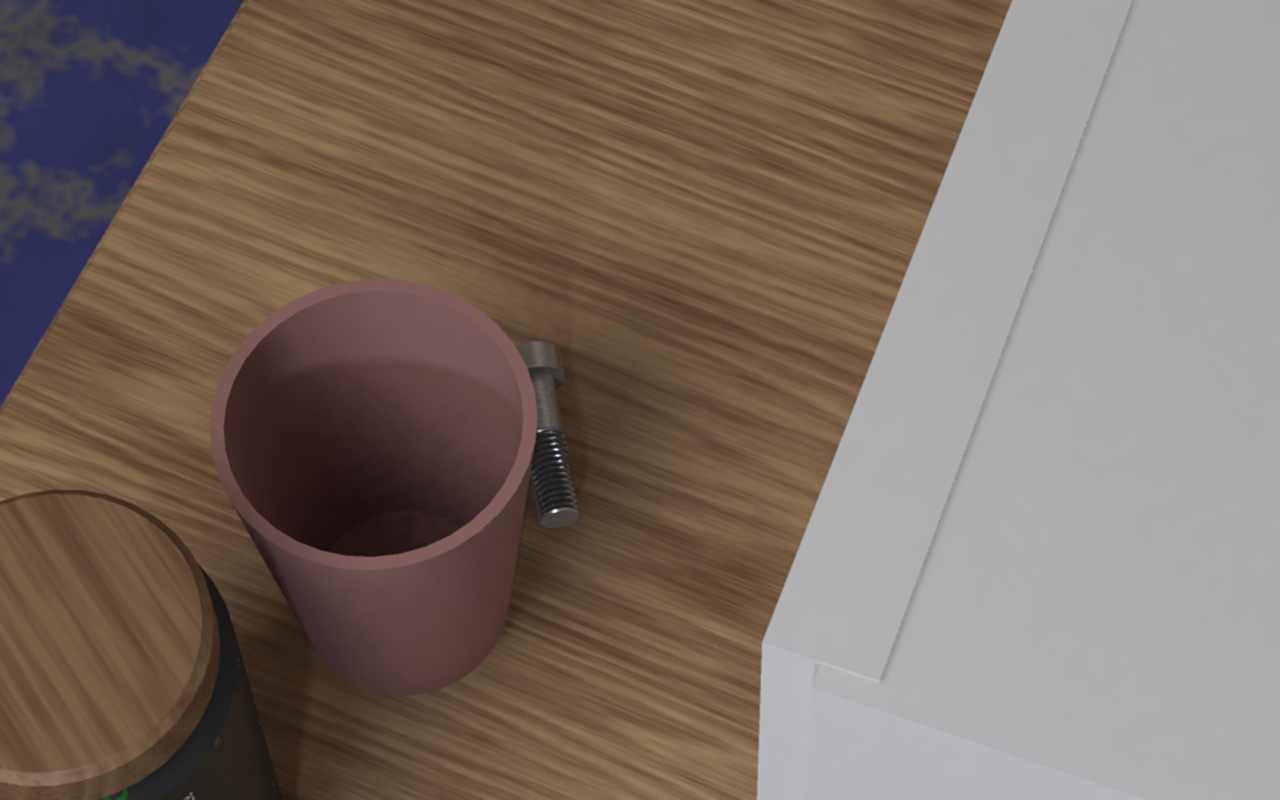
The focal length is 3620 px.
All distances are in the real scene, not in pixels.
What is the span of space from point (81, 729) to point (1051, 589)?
30.2 cm

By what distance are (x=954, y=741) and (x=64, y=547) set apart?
1.046 feet

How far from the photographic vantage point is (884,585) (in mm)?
456

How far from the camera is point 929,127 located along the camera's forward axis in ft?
3.002

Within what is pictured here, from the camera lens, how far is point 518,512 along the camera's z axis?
2.580 feet

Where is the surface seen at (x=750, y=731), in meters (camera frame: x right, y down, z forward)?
(0.026, 0.077, 0.840)

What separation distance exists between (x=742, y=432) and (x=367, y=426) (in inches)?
3.85

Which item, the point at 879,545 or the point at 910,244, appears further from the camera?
the point at 910,244

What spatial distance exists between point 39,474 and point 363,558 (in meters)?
0.144

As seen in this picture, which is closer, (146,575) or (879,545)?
(879,545)

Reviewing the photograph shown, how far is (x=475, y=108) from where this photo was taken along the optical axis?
36.22 inches

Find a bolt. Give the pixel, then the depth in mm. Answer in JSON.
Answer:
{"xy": [549, 437], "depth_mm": 862}

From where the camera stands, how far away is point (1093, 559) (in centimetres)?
45.7

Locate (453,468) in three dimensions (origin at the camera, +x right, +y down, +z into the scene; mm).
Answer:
(-43, 16, 841)

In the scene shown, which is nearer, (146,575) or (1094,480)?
(1094,480)

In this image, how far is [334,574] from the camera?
76.4 centimetres

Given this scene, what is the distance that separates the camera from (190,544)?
0.864 metres

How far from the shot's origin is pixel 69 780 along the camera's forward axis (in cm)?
70.5
